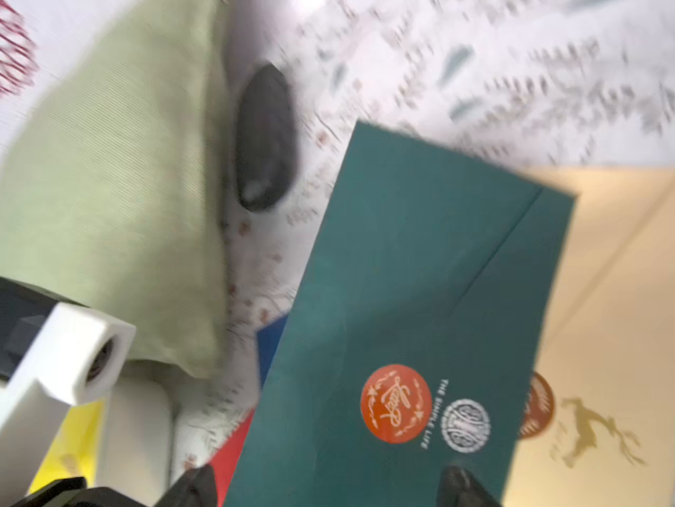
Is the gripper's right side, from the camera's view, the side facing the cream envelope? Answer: yes
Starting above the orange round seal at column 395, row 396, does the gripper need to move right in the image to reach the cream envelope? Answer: yes
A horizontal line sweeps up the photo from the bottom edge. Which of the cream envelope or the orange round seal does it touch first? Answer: the orange round seal
